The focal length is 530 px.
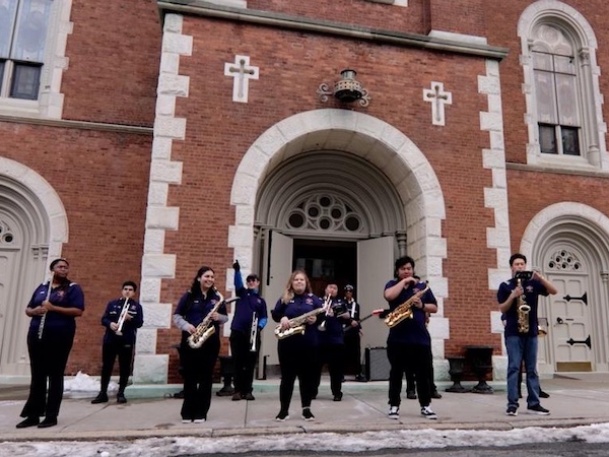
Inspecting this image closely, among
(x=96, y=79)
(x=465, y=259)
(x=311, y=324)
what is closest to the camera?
(x=311, y=324)

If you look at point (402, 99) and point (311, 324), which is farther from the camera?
point (402, 99)

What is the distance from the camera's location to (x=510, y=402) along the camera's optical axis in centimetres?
577

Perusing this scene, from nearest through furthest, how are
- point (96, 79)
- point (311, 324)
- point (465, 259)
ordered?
point (311, 324) < point (465, 259) < point (96, 79)

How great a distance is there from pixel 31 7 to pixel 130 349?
7.79 meters

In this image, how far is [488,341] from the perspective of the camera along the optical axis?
8626mm

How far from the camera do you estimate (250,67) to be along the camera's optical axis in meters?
8.95

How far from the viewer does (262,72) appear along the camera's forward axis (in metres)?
9.00

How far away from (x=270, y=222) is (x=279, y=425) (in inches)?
206

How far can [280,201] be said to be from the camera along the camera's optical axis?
1014 cm

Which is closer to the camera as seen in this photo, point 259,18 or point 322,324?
point 322,324

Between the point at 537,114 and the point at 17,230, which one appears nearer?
the point at 17,230

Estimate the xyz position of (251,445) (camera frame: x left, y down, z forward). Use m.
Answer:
(0.45, 1.84, 4.52)

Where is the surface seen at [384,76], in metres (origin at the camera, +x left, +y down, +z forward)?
(-1.44, -2.74, 9.41)

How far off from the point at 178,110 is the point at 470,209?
519 cm

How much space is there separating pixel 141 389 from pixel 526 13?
11.7 meters

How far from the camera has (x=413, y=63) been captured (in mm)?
9563

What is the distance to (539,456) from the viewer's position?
13.2 ft

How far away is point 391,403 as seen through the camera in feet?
18.3

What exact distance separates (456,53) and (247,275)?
575cm

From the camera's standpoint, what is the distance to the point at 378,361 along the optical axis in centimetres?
891

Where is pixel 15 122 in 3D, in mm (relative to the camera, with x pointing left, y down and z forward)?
(5256, -1939, 10053)

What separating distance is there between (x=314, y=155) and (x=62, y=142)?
4666 millimetres
